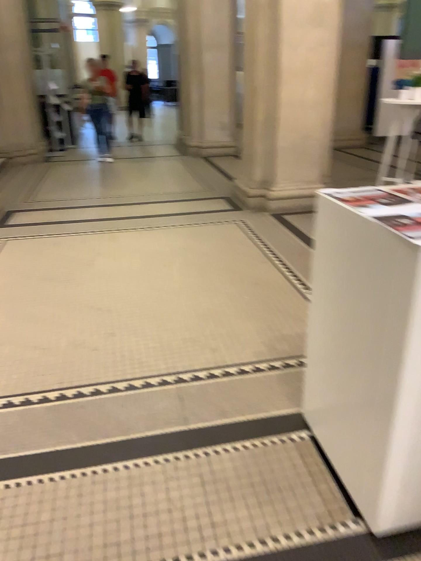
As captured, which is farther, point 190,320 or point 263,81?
point 263,81

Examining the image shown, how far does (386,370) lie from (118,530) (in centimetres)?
101

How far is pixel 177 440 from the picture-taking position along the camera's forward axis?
1.92m

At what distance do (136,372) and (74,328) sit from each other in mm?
645

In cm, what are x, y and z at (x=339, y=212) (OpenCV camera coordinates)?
(43, -20, 153)

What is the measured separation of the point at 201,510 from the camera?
161 centimetres

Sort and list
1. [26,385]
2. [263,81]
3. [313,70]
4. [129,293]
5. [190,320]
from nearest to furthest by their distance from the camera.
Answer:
1. [26,385]
2. [190,320]
3. [129,293]
4. [313,70]
5. [263,81]

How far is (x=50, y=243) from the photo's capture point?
4.30m

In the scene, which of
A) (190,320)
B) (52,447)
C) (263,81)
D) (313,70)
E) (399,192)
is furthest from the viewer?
(263,81)

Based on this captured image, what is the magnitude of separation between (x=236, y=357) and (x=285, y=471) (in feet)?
2.64

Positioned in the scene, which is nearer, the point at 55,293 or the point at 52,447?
the point at 52,447

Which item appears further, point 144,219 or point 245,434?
point 144,219

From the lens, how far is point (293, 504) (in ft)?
5.34

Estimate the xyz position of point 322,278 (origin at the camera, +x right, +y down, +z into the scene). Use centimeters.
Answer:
(42, 1, 172)

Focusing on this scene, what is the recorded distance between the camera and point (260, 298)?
3.16 metres

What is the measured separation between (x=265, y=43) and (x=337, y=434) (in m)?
4.32

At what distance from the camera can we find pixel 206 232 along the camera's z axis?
4.50m

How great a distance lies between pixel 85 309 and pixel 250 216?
2413mm

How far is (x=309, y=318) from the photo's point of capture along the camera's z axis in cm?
187

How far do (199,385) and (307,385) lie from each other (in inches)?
21.0

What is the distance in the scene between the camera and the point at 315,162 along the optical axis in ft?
16.3

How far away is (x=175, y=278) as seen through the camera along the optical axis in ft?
11.4

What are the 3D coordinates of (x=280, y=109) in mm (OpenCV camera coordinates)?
(736, -1707, 4824)
